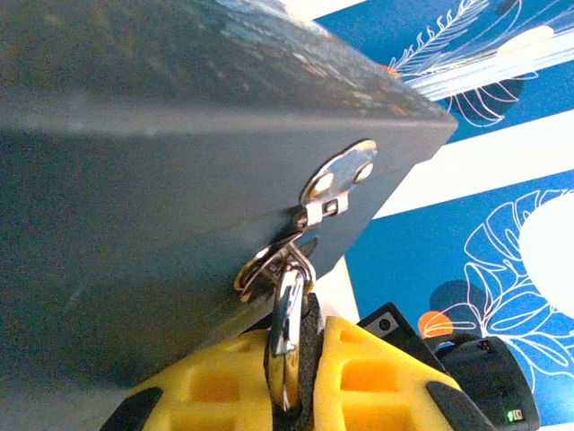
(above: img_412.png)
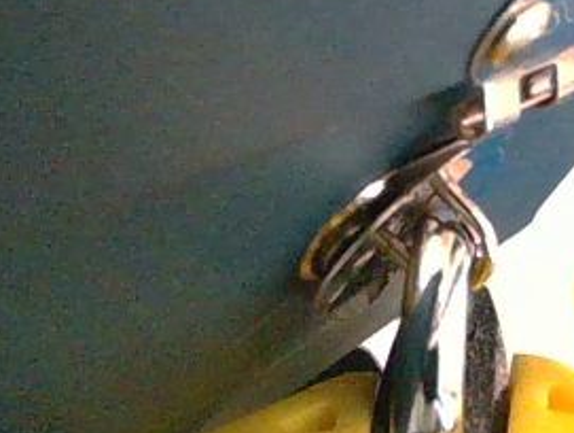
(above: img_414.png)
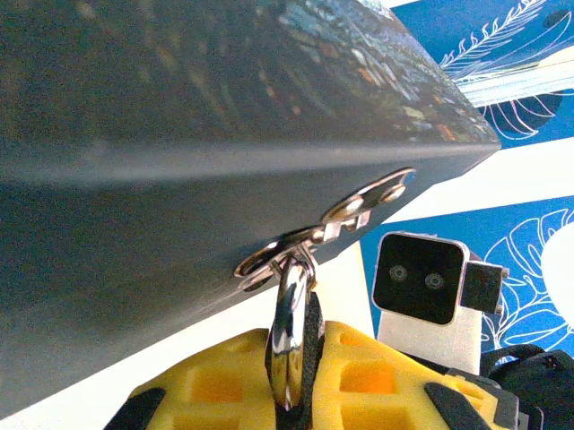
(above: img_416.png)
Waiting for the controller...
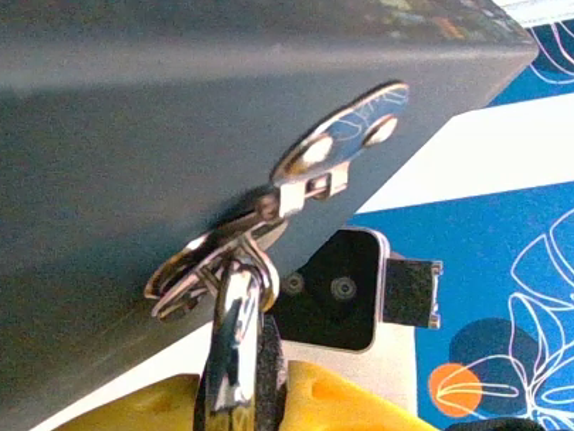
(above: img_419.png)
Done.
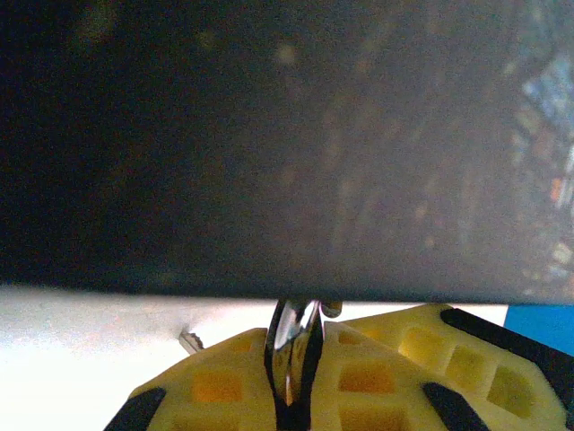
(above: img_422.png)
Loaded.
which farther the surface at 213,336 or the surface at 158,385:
surface at 213,336
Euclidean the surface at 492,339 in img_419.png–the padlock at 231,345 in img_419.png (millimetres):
690
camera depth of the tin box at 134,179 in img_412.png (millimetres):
41
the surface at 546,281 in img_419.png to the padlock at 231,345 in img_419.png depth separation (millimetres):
638
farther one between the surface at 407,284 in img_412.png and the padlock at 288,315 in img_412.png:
surface at 407,284 in img_412.png
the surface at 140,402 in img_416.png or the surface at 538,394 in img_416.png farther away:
surface at 538,394 in img_416.png
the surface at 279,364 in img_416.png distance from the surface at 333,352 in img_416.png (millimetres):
18
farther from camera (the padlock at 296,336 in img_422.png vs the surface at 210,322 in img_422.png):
surface at 210,322 in img_422.png
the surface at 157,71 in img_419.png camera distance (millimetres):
44
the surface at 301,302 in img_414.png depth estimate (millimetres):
90
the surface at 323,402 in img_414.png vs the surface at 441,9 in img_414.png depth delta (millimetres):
27
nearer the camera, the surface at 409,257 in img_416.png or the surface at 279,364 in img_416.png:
surface at 279,364 in img_416.png
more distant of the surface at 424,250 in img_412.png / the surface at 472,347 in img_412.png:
surface at 424,250 in img_412.png
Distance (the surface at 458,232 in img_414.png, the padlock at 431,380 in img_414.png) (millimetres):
14
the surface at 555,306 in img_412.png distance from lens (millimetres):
622
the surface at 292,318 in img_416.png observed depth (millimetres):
65
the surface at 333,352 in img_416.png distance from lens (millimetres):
75
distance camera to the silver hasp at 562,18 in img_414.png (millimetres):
72
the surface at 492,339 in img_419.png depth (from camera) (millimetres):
696
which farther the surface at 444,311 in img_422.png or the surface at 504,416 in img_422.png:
surface at 444,311 in img_422.png
